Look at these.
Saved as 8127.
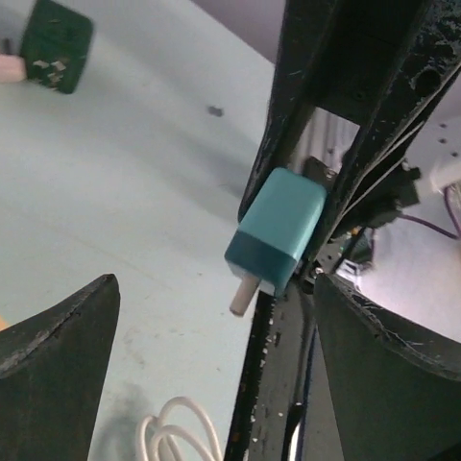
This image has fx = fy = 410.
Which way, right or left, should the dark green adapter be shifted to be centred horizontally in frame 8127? right
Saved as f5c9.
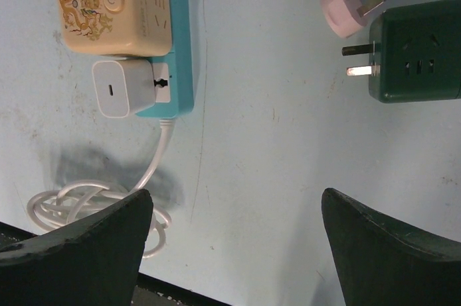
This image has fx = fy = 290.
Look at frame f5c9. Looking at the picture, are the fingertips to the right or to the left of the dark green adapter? left
